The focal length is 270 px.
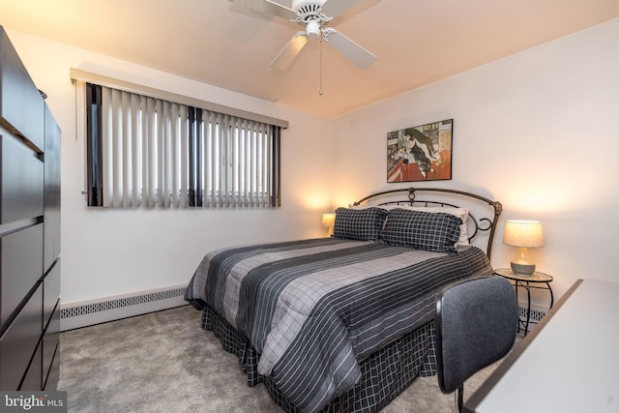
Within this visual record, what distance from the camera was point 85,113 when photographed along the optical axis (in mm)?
2471

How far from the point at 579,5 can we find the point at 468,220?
1.86m

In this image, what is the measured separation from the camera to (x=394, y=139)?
11.3 ft

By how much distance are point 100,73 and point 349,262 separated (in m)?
2.89

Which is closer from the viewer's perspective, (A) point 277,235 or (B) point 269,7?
(B) point 269,7

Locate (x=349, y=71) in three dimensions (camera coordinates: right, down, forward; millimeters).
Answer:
(425, -1434, 2809)

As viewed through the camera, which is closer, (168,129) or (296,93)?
(168,129)

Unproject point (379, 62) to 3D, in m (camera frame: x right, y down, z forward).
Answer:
(0.70, -1.44, 2.65)

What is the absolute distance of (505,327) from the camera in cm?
93

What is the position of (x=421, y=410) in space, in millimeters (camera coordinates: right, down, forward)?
(617, 1126, 1464)

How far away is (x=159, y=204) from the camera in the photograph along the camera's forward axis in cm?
283

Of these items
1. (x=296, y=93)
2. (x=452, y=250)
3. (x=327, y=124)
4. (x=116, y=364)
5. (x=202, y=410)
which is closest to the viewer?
(x=202, y=410)

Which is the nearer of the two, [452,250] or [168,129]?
[452,250]

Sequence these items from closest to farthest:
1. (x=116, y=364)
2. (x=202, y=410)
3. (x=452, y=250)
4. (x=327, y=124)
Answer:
(x=202, y=410)
(x=116, y=364)
(x=452, y=250)
(x=327, y=124)

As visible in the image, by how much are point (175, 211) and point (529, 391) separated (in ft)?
10.2

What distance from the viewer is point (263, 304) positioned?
152 centimetres

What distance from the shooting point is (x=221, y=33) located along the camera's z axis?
2.21 metres

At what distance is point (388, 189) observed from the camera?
11.7 ft

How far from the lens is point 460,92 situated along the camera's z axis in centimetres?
288

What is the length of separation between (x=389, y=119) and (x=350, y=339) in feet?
9.88

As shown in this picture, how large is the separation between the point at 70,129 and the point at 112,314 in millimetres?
1786

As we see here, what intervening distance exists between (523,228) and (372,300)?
1625 millimetres

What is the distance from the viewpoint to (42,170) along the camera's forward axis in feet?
3.64
